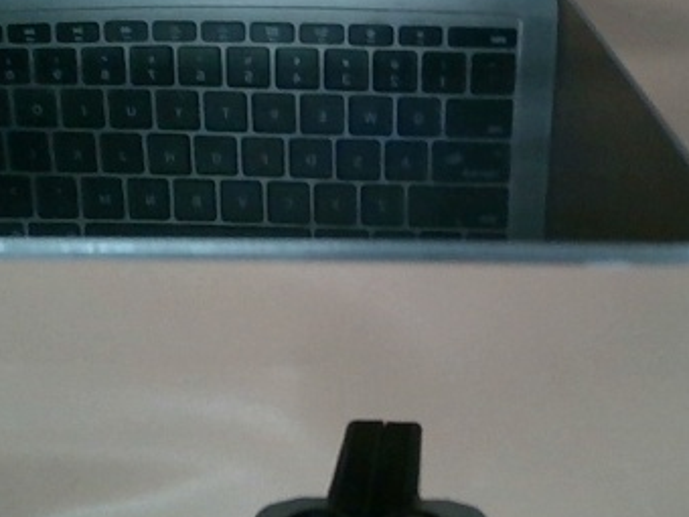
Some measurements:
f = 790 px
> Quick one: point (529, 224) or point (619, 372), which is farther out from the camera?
point (619, 372)
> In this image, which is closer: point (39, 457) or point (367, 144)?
point (367, 144)
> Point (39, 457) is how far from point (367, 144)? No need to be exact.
40 centimetres
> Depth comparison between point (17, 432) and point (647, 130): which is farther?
point (17, 432)
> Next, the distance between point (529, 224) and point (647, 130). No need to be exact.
5 centimetres
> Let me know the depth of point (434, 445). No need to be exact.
47 centimetres
